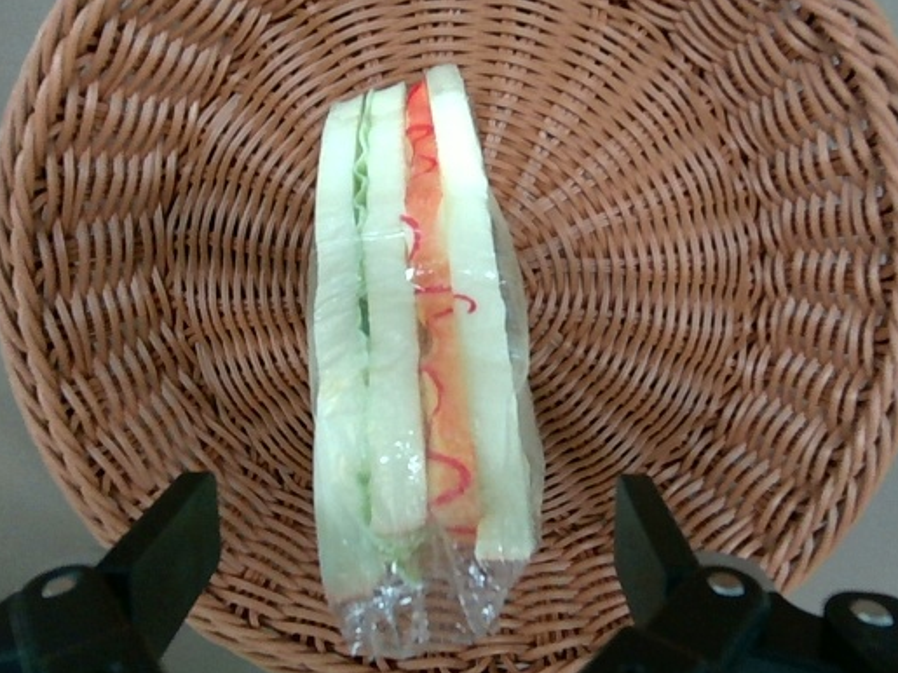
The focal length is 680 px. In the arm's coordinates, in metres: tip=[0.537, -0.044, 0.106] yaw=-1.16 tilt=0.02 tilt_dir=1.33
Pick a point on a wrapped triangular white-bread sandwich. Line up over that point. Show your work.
Wrapped triangular white-bread sandwich: at (417, 384)
Going straight down, the gripper lands at: (421, 485)
Error right in the image ≈ 0.000 m
Error up in the image ≈ 0.027 m
Image right, in the arm's axes = (cos(yaw), sin(yaw)) = (cos(-1.16), sin(-1.16)) = (0.399, -0.917)
Image up, in the arm's axes = (-sin(yaw), cos(yaw)) = (0.917, 0.399)
Move = error right × image right + error up × image up = 0.000 × (0.399, -0.917) + 0.027 × (0.917, 0.399) = (0.025, 0.011) m
Target = tip + move = (0.537, -0.044) + (0.025, 0.011) = (0.562, -0.033) m
Distance to move = √(0.025² + 0.011²) = 0.027 m
Lined up before the move (within 0.02 m)? 0.027 ≥ 0.02, so no
